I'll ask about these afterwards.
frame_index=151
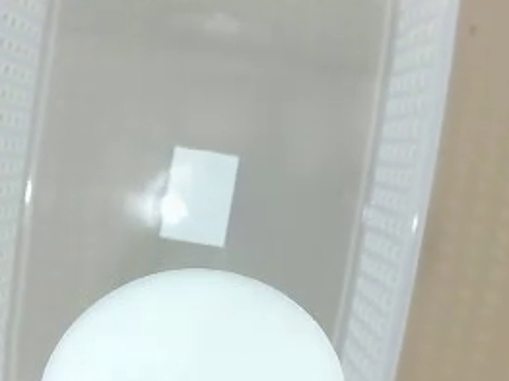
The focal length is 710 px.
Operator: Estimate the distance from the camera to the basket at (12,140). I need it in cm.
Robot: It's about 35.1 centimetres away.
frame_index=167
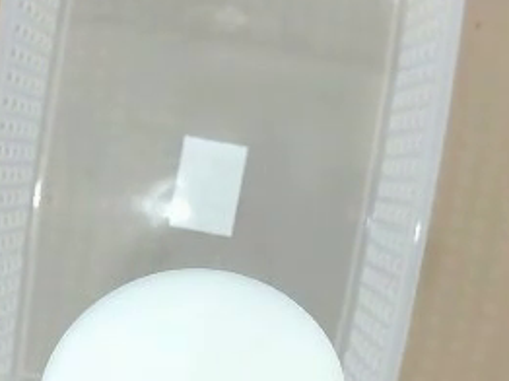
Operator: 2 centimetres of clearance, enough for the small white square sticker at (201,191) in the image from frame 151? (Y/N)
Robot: N
